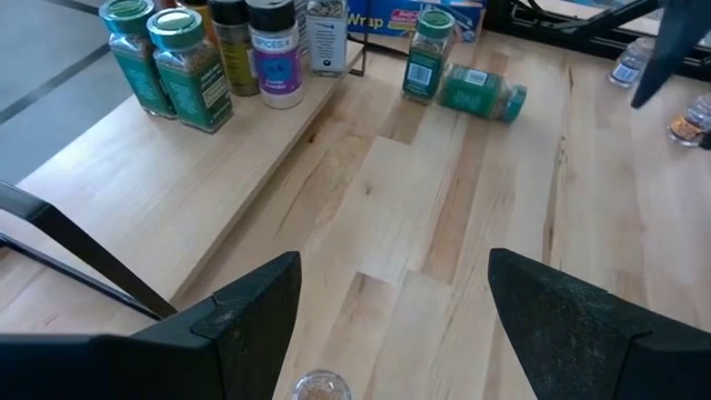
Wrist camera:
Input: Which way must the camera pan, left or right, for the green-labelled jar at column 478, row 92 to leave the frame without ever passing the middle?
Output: Left
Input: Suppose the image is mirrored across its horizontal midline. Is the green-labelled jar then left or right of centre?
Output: Right
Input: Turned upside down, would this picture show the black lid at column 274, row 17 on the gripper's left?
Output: No
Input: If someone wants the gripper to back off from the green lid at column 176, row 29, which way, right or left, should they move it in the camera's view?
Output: Right
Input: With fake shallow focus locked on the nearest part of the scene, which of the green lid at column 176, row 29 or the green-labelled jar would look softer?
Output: The green-labelled jar
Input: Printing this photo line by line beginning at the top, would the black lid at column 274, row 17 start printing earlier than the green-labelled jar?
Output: Yes
